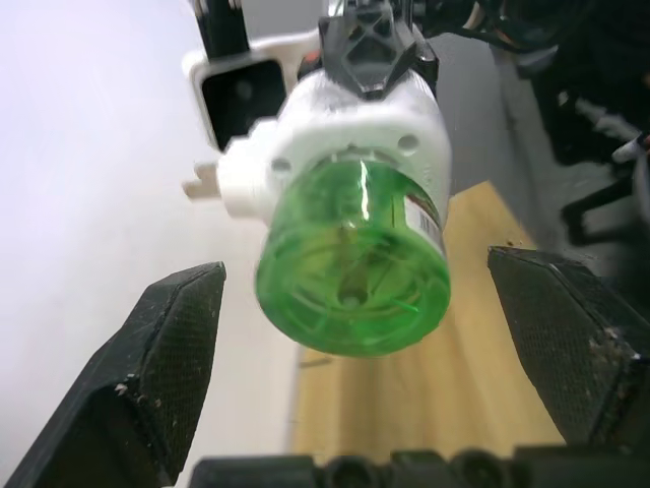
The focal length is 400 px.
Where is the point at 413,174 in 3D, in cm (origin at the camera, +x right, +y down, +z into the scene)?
(2.6, -2.1, 12.0)

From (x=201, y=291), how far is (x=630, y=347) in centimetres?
7.9

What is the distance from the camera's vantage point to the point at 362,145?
0.115 m

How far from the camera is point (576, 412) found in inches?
2.74

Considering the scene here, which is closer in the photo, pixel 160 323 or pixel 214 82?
pixel 160 323

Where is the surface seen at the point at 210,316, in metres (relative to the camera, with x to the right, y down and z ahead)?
(-0.027, 0.017, 0.094)

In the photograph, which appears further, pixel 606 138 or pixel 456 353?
pixel 606 138

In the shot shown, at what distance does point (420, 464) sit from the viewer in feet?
0.183

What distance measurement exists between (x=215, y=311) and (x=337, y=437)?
297 mm

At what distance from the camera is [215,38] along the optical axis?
7.60 inches

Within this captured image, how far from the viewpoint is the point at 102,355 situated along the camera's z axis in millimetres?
66

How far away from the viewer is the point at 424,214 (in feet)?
0.333

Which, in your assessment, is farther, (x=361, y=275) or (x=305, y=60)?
(x=305, y=60)

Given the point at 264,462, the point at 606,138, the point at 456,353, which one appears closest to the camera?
the point at 264,462

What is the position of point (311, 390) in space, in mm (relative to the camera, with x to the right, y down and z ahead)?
(-16, 148, 408)

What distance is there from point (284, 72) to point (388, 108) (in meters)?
0.107

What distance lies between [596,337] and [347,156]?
7.4cm

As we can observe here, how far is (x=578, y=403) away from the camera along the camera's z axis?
69 mm

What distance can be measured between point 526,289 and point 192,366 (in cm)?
7.2

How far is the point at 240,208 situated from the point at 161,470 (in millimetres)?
79

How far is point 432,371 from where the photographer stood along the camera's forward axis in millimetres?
342

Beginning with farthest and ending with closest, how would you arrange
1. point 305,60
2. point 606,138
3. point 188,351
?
point 606,138 → point 305,60 → point 188,351

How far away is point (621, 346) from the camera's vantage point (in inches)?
2.38
